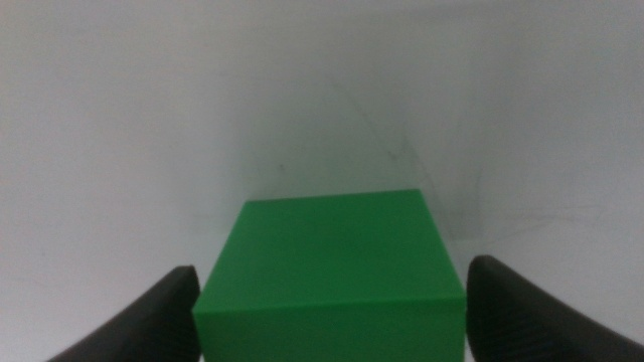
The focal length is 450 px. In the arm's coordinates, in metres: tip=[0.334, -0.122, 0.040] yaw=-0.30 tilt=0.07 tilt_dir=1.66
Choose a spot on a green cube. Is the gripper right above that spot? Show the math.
Green cube: pixel (334, 272)
Spot straight below the gripper: (341, 292)
Gap right in the image ≈ -0.001 m
Gap up in the image ≈ 0.014 m
Image right, in the arm's axes = (cos(yaw), sin(yaw)) = (cos(-0.30), sin(-0.30)) = (0.955, -0.296)
Image up, in the arm's axes = (-sin(yaw), cos(yaw)) = (0.296, 0.955)
Move = gap right × image right + gap up × image up = -0.001 × (0.955, -0.296) + 0.014 × (0.296, 0.955) = (0.003, 0.014) m
Goal = tip + move = (0.334, -0.122) + (0.003, 0.014) = (0.337, -0.108) m
Distance to move = √(0.003² + 0.014²) = 0.014 m
Lined up (within 0.02 m)? 0.014 < 0.02, so yes
